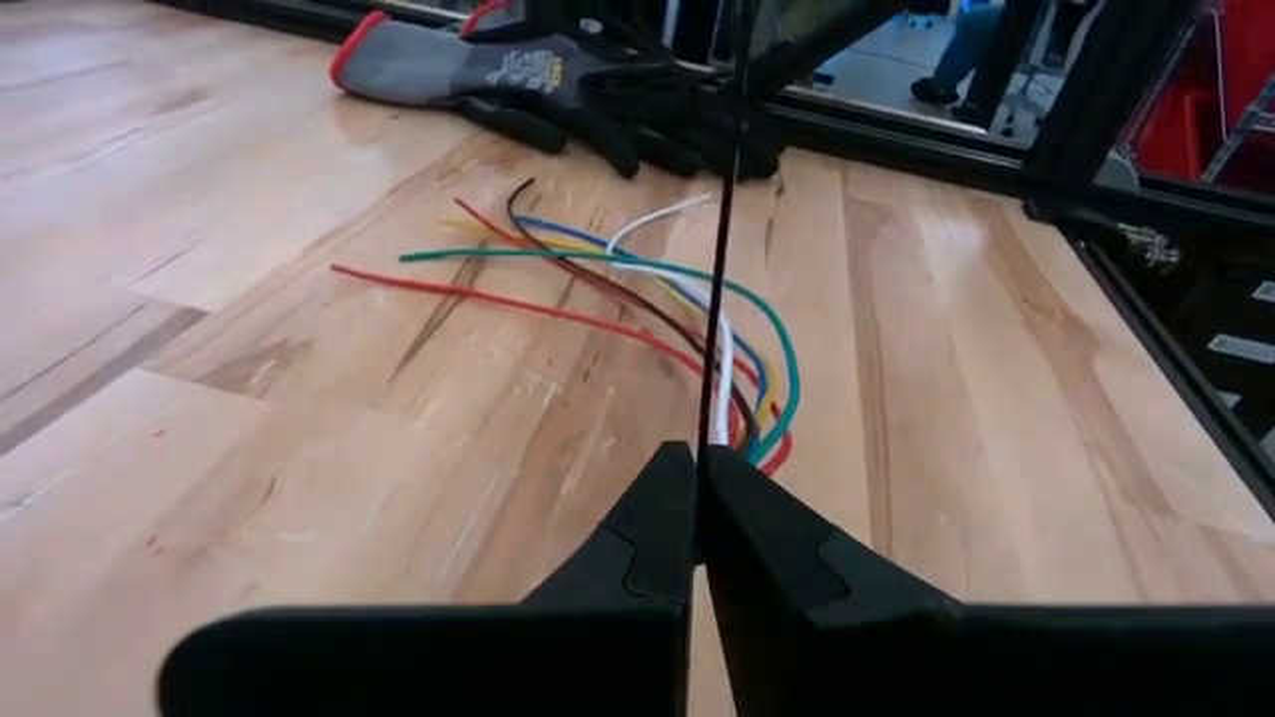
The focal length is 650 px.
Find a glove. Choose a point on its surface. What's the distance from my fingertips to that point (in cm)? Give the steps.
Where the fingertips would meet: pixel (702, 477), depth ≈ 11.0 cm
Glove: pixel (546, 86), depth ≈ 39.2 cm
Forward = object depth - fingertip depth = 39.2 - 11.0 = 28.2 cm
Right of the fingertips ≈ -6.9 cm
Down from the fingertips ≈ -18.9 cm
Straight-line distance = √(forward² + right² + down²) = √(28.2² + (-6.9)² + (-18.9)²) = 34.6 cm
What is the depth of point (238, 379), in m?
0.20
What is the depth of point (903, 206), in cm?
40.9
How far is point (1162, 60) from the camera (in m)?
0.38
